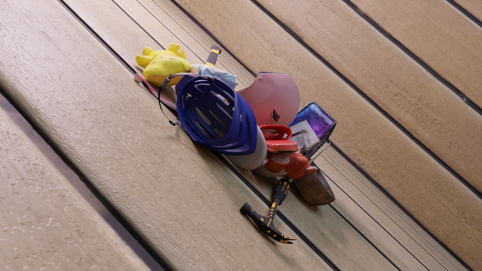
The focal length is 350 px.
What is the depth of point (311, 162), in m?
0.986
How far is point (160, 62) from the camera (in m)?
0.898
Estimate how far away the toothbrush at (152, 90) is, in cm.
85.0
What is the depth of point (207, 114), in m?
0.684
